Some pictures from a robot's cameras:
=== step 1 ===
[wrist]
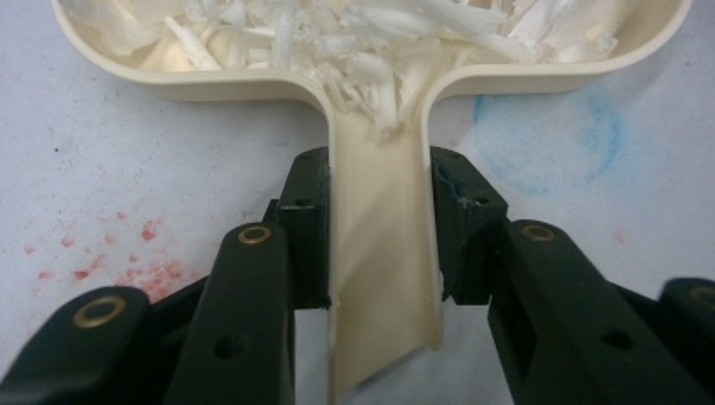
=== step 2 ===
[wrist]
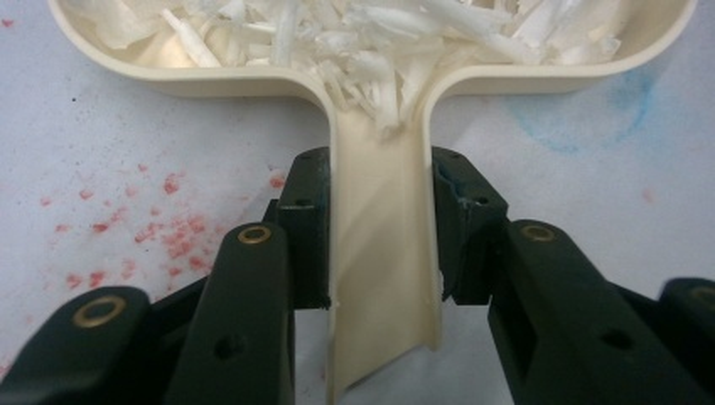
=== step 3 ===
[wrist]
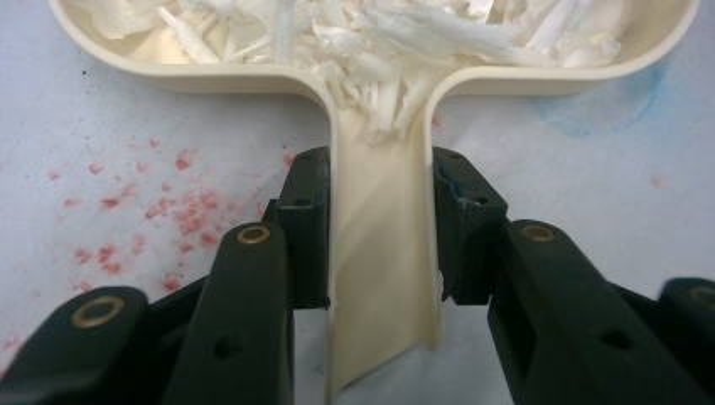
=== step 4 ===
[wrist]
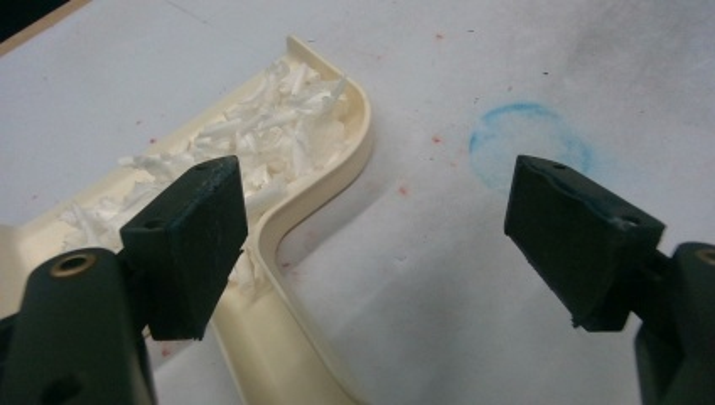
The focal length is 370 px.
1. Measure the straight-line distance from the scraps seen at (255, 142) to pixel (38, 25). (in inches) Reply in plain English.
Just about 15.6 in.
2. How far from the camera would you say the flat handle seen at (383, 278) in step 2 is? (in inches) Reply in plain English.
Roughly 3.6 in from the viewpoint.
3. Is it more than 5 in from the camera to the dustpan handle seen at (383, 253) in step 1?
No
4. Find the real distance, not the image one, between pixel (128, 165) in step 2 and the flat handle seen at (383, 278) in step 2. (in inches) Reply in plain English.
Estimated: 3.3 in.
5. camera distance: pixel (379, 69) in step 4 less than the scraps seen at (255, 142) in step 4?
No
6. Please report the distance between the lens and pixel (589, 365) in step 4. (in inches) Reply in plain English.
That's 4.2 in.
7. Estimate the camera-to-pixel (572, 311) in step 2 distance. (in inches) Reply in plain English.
2.0 in from the camera.
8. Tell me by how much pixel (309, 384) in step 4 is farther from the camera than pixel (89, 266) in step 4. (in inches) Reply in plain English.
About 2.0 in further away.
